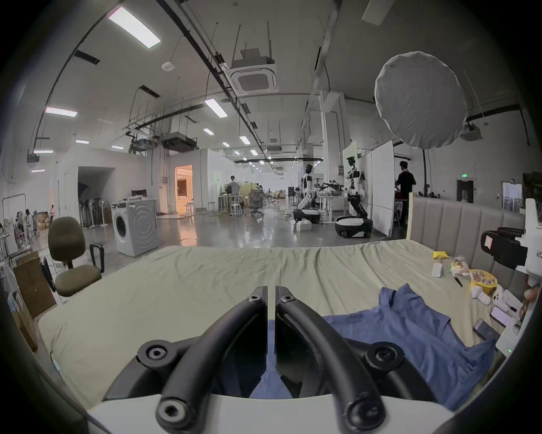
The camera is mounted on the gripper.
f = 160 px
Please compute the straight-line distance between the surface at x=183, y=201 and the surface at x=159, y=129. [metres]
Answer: 3.60 m
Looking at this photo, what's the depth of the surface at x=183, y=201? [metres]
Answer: 6.83 m
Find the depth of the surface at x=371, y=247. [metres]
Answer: 0.96 m
